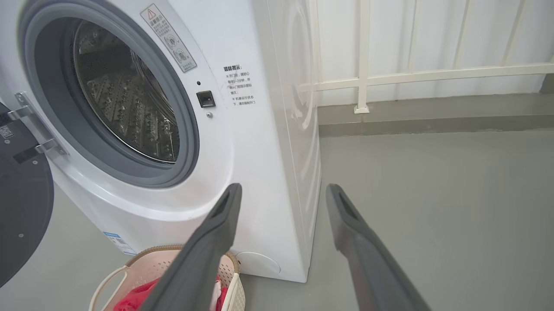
[request] what is distance of the white railing at column 411, row 73 to the camera
Give it in meters.
[reply] Approximately 0.903 metres.
[request] How far is the white railing at column 411, row 73 away from the spot at column 337, row 33? Give it in meters.
[reply] Approximately 0.362 metres.
[request] Where along the depth axis is the spot at column 141, row 287, counting from the camera? Give it in meters.
[reply] Approximately 0.428 metres.
[request] How far is the spot at column 260, row 197 beyond the spot at column 270, row 52 as seen from the camera? Give it in meters.
[reply] Approximately 0.095 metres.
[request] Depth of the spot at column 46, row 254 from the viewer? Give it in meters.
[reply] Approximately 0.710 metres.
[request] From the camera's point of view, is the spot at column 297, row 241 more than 0.7 metres away?
[reply] No.
[request] Is the spot at column 161, row 237 in front of the spot at column 337, row 33, as seen from the camera?
[reply] Yes.
